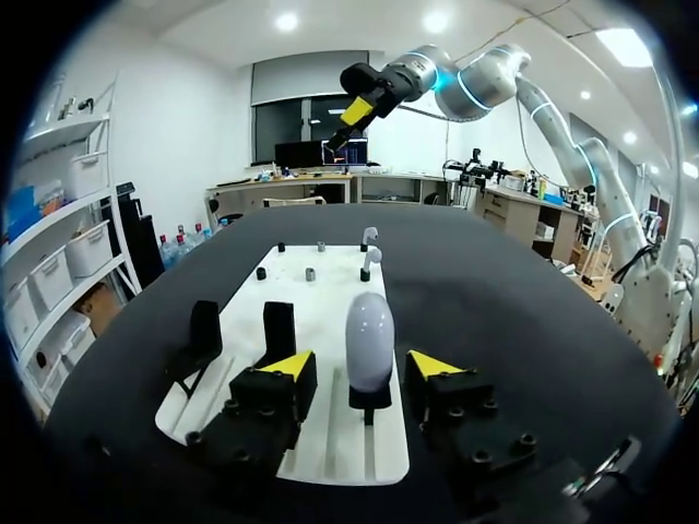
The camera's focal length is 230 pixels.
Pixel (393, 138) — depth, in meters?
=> 2.51 meters
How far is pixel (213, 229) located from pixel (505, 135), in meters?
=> 3.90 meters
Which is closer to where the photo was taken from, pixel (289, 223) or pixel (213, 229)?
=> pixel (289, 223)
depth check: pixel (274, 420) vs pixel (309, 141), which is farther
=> pixel (309, 141)
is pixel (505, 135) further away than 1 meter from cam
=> yes
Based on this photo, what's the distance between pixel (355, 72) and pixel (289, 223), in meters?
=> 0.34 meters
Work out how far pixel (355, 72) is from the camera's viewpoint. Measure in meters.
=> 0.27 meters
